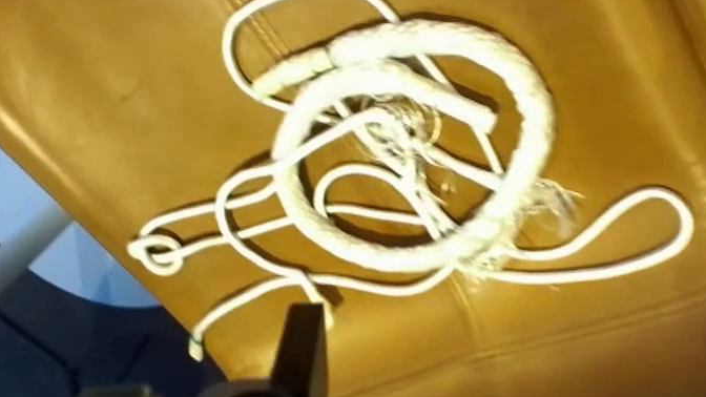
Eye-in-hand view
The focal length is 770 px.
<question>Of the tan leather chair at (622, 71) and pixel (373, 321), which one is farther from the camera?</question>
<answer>Pixel (373, 321)</answer>
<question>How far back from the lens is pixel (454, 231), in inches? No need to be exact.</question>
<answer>20 in</answer>
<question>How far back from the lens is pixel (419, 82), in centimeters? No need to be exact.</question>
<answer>46 cm</answer>
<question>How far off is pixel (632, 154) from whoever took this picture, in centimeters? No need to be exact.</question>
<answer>44 cm</answer>
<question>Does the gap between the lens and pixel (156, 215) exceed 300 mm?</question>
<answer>Yes</answer>
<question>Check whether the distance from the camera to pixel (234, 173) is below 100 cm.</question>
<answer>Yes</answer>
